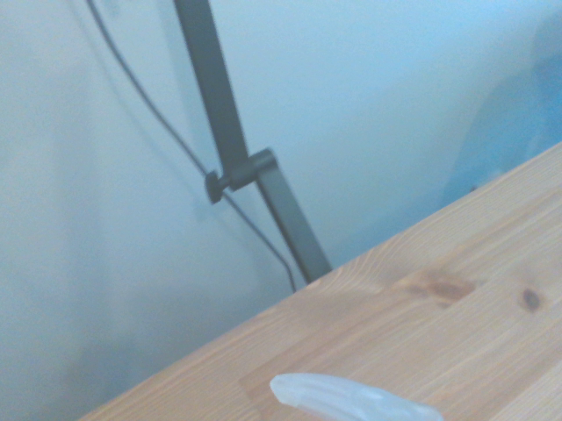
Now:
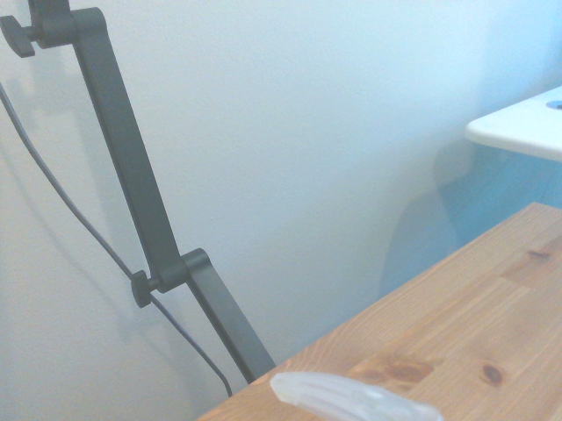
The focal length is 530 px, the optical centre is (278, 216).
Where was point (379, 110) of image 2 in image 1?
out of view
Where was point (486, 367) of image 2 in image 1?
[526, 292]
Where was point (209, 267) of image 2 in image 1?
[275, 169]
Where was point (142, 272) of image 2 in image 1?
[215, 173]
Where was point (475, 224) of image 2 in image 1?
out of view
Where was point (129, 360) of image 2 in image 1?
[205, 235]
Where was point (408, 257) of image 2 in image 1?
[486, 144]
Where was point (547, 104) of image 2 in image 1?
out of view
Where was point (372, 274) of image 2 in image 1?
[445, 162]
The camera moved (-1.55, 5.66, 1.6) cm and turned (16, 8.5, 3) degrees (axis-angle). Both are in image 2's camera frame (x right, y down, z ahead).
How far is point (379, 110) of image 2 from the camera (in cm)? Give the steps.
In image 1: out of view, so can't triangulate
Depth by eye ≈ 81.3 cm
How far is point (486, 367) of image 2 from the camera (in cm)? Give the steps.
In image 1: (526, 292)
Lens distortion: small
Without the rotation = (526, 292) rotated by (-16, -8.5, -3) degrees = (458, 432)
Parallax in y = 432 - 367 = 65 px
Pixels from centre = 432 - 216 = 216 px
Depth = (focal length × move down - pixels from centre × move ahead) / parallax = (530 × 5.66 - 216 × 1.6) / 65 = (2999.8 - 345.6) / 65 = 2654.2 / 65 = 40.8 cm
